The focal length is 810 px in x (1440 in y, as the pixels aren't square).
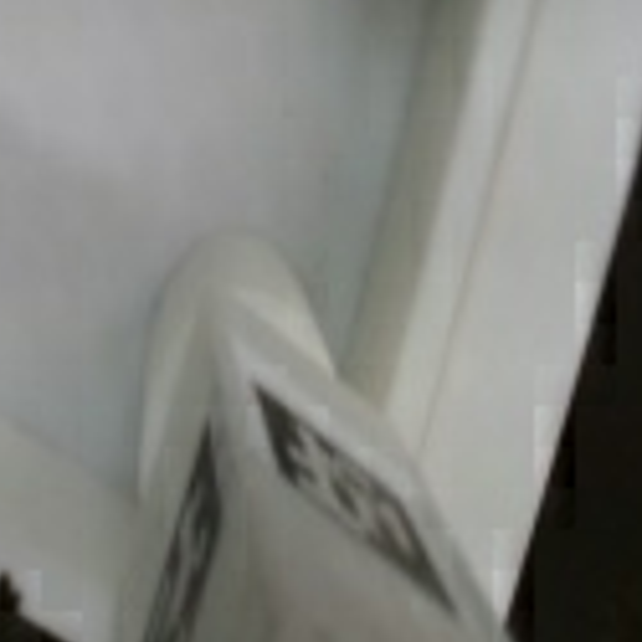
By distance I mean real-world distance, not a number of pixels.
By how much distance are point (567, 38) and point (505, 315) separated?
0.026m

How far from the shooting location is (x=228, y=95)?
14.7 cm

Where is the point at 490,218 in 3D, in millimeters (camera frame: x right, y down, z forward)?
(27, -9, 131)

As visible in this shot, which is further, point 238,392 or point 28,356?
point 28,356

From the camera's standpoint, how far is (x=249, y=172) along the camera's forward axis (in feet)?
0.490

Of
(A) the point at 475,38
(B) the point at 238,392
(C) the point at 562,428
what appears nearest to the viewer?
(B) the point at 238,392

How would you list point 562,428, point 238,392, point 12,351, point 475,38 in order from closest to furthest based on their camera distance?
point 238,392
point 475,38
point 12,351
point 562,428

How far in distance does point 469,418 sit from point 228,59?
0.182ft

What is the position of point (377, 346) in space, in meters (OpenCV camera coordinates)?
(0.010, 0.002, 0.140)

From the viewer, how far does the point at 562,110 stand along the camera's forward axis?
0.130m

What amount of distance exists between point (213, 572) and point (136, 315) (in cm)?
7.8

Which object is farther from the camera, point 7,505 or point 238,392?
point 7,505

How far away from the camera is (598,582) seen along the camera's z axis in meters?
0.174

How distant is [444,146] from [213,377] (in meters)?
0.055

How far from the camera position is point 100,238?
0.481ft

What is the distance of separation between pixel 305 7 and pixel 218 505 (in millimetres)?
80

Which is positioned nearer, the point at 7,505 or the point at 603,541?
the point at 7,505

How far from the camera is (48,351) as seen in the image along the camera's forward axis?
148mm

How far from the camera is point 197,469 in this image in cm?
8.4

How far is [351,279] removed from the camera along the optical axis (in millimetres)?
155

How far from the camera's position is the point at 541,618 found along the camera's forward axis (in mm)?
173

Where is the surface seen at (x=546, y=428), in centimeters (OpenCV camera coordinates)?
(3.7, 1.0, 13.7)

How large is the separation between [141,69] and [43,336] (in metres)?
0.033
